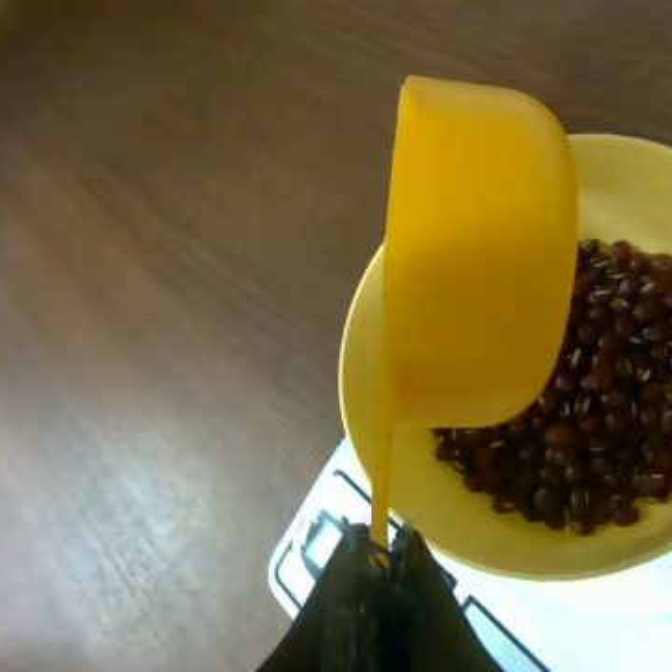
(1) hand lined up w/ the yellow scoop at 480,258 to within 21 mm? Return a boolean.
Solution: false
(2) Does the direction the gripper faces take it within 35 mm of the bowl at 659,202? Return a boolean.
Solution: false
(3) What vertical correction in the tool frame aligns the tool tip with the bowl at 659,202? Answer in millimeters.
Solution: up 34 mm
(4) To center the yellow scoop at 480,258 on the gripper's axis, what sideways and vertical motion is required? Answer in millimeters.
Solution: right 16 mm / up 39 mm
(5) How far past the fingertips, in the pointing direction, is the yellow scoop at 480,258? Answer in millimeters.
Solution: 30 mm
